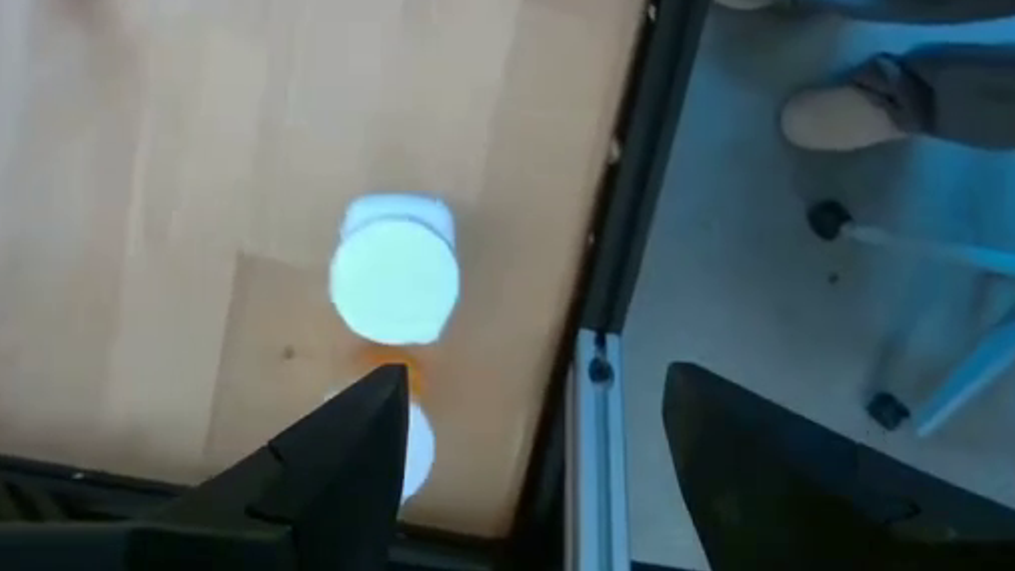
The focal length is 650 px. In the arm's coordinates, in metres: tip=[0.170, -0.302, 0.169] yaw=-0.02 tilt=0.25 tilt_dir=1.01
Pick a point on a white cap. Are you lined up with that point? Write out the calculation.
White cap: at (395, 279)
Where the gripper would land: (446, 276)
Error right in the image: about -0.023 m
Error up in the image: about 0.009 m
Image right, in the arm's axes = (cos(yaw), sin(yaw)) = (cos(-0.02), sin(-0.02)) = (1.000, -0.020)
Image up, in the arm's axes = (-sin(yaw), cos(yaw)) = (0.020, 1.000)
Move = error right * image right + error up * image up = -0.023 * (1.000, -0.020) + 0.009 * (0.020, 1.000) = (-0.023, 0.009) m
Goal = tip + move = (0.170, -0.302) + (-0.023, 0.009) = (0.147, -0.293) m
Length of the move = sqrt((-0.023)^2 + 0.009^2) = 0.025 m
Lined up (within 0.02 m)? 0.025 >= 0.02, so no
